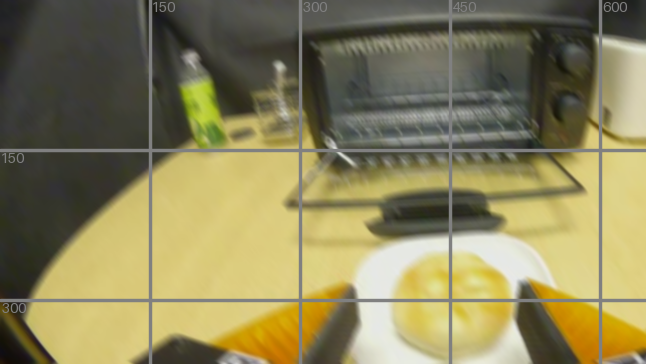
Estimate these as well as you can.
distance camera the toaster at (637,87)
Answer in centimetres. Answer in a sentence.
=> The estimated depth of the toaster at (637,87) from the camera is 26.2 cm.
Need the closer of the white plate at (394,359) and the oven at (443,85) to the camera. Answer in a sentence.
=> Checking the white plate at (394,359) against the oven at (443,85), the one with less depth is the white plate.
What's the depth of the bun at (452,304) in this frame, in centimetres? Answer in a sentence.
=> The depth at the bun at (452,304) is 14.5 cm.
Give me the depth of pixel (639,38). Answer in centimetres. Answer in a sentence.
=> The distance between the lens and pixel (639,38) is 47.4 cm.
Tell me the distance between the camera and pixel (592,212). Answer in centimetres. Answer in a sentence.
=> Pixel (592,212) is at a depth of 22.7 cm.
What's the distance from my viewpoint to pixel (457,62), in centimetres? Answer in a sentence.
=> The photo places pixel (457,62) at a depth of 47.4 cm.
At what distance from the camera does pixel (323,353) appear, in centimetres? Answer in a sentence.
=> In camera coordinates, pixel (323,353) has a depth of 10.2 cm.
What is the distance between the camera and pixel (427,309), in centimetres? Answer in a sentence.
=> The camera is separated from pixel (427,309) by 14.9 cm.
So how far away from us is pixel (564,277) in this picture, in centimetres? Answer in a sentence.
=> Measured from the camera, pixel (564,277) is 17.7 cm away.
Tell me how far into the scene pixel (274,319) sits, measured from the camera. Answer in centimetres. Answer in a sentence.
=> Relative to the camera, pixel (274,319) sits at a depth of 12.1 cm.
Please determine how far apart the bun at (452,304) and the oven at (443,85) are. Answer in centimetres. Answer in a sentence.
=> The actual distance between the bun at (452,304) and the oven at (443,85) is close to 45.4 cm.
